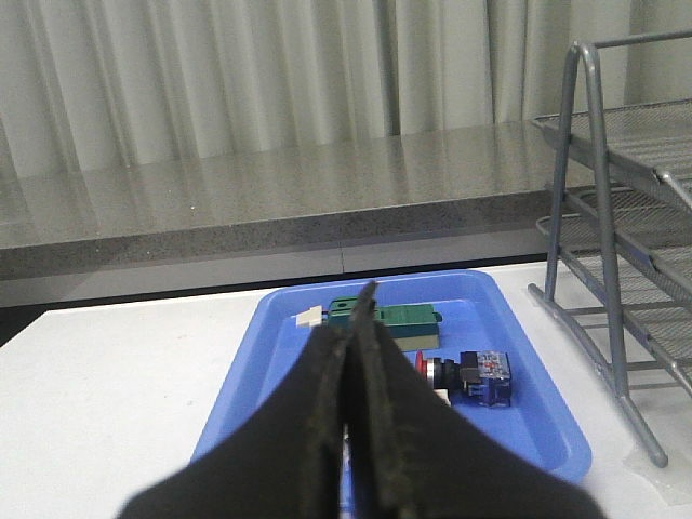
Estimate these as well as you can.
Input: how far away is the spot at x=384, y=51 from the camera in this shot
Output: 117.8 centimeters
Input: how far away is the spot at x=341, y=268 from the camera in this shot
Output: 70.7 centimeters
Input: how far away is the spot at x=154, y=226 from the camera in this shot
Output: 72.5 centimeters
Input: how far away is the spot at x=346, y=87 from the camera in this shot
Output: 122.0 centimeters
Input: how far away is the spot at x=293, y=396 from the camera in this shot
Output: 8.7 centimeters
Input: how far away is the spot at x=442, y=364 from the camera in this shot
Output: 44.0 centimeters
